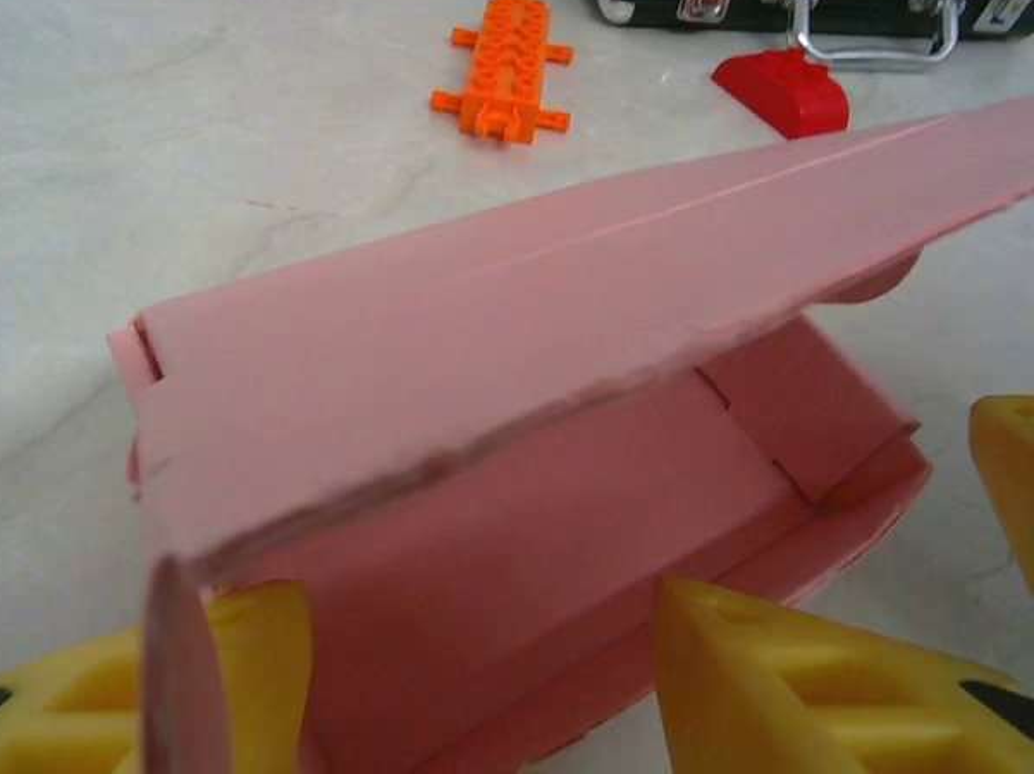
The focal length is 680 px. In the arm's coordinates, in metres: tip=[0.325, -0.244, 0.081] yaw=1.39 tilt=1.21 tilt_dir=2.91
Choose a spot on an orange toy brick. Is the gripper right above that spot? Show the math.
Orange toy brick: at (511, 50)
Where the gripper would land: (438, 738)
Error right in the image ≈ 0.022 m
Error up in the image ≈ 0.268 m
Image right, in the arm's axes = (cos(yaw), sin(yaw)) = (cos(1.39), sin(1.39)) = (0.180, 0.984)
Image up, in the arm's axes = (-sin(yaw), cos(yaw)) = (-0.984, 0.180)
Move = error right * image right + error up * image up = 0.022 * (0.180, 0.984) + 0.268 * (-0.984, 0.180) = (-0.260, 0.070) m
Goal = tip + move = (0.325, -0.244) + (-0.260, 0.070) = (0.065, -0.174) m
Distance to move = sqrt((-0.260)^2 + 0.070^2) = 0.269 m
Lined up (within 0.02 m)? 0.269 >= 0.02, so no
